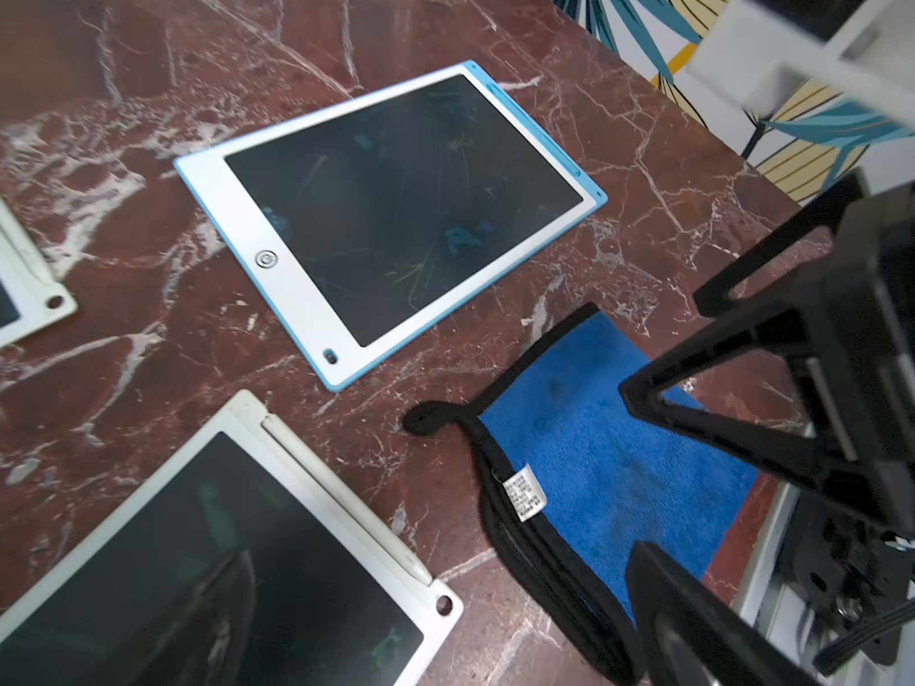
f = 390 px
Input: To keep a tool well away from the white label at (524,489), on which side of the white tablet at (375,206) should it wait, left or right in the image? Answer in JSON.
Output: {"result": "left"}
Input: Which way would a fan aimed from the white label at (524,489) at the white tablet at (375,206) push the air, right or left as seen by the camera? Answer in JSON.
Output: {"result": "left"}
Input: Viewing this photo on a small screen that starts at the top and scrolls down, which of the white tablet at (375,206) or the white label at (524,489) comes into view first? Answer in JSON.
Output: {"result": "the white tablet"}
